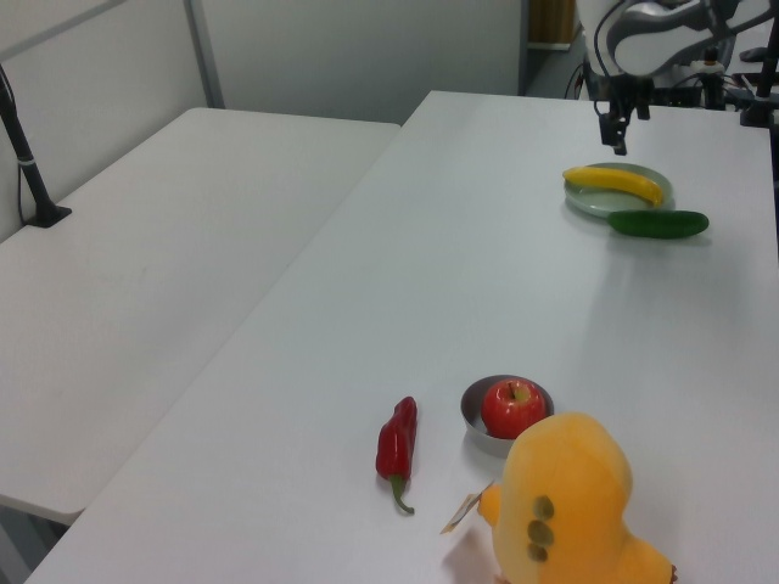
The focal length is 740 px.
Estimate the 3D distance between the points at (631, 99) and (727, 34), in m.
0.299
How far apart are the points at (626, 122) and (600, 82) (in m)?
0.086
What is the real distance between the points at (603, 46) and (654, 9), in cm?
14.0
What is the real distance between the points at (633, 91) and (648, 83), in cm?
9.8
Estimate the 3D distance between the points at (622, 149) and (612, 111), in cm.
8.4
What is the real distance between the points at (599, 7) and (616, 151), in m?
0.285
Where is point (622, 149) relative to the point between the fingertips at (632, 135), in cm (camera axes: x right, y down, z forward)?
-2.8, 3.0, -3.2
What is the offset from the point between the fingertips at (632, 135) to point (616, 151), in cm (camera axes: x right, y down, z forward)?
-3.6, 3.3, -2.6
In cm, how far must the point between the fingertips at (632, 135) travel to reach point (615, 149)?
6.0
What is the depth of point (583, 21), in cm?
114.5
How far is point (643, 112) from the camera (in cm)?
134.0
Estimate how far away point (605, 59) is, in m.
1.174
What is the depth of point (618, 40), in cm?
104.1
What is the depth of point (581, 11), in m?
1.134
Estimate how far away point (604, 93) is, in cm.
124.7
